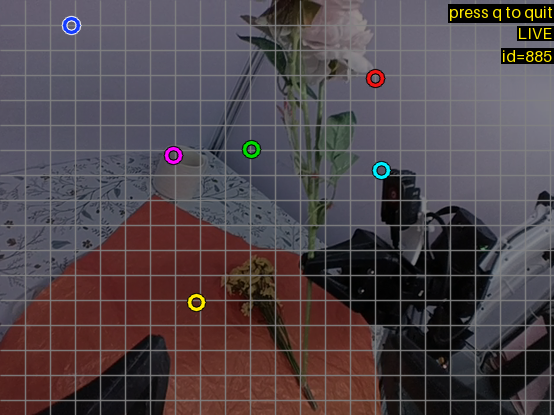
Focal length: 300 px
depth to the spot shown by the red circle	64.3 cm
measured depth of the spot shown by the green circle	86.9 cm
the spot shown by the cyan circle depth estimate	68.8 cm
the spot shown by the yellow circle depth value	41.9 cm
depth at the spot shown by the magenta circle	60.7 cm
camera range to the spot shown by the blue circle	34.9 cm
